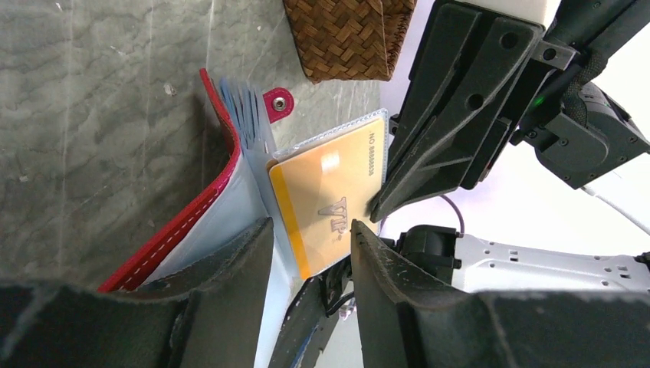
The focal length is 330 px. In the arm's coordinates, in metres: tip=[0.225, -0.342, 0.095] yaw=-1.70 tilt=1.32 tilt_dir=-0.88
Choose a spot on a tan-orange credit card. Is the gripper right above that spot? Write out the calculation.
Tan-orange credit card: at (329, 192)
Going straight down, the gripper lands at: (301, 224)
Gap right in the image ≈ 0.004 m
Gap up in the image ≈ 0.015 m
Image right, in the arm's axes = (cos(yaw), sin(yaw)) = (cos(-1.70), sin(-1.70)) = (-0.129, -0.992)
Image up, in the arm's axes = (-sin(yaw), cos(yaw)) = (0.992, -0.129)
Move = gap right × image right + gap up × image up = 0.004 × (-0.129, -0.992) + 0.015 × (0.992, -0.129) = (0.014, -0.006) m
Goal = tip + move = (0.225, -0.342) + (0.014, -0.006) = (0.239, -0.348) m
Length of the move = √(0.014² + (-0.006)²) = 0.015 m
Lined up (within 0.02 m)? 0.015 < 0.02, so yes
